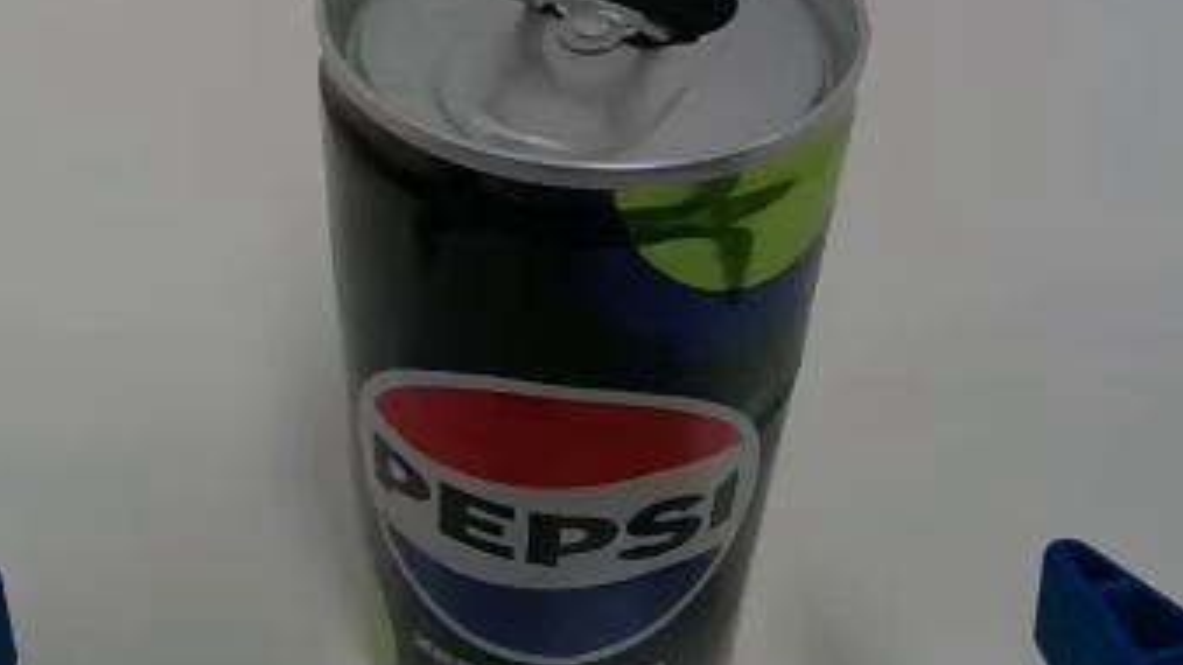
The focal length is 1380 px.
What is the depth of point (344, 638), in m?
0.193
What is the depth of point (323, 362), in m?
0.233
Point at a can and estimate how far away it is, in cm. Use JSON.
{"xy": [579, 204], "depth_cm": 11.5}
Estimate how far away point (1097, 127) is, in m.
0.290
